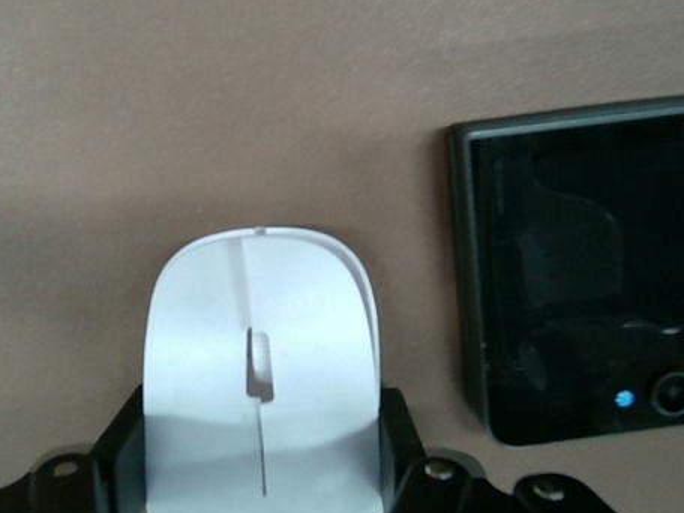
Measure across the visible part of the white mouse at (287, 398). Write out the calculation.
Physical size: about 5.4 cm
Endpoints: (144, 401), (378, 397)
Size in pixels = sqrt((378 - 144)^2 + (401 - 397)^2) = 234 px
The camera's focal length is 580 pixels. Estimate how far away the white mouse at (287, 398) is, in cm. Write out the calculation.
Distance = focal length * physical size / size in pixels = 580 * 5.4 / 234 = 13.4 cm
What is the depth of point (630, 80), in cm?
14.8
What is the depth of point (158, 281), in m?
0.136
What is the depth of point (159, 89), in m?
0.144
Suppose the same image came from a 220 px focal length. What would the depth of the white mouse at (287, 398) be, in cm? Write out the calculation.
Distance = focal length * physical size / size in pixels = 220 * 5.4 / 234 = 5.1 cm
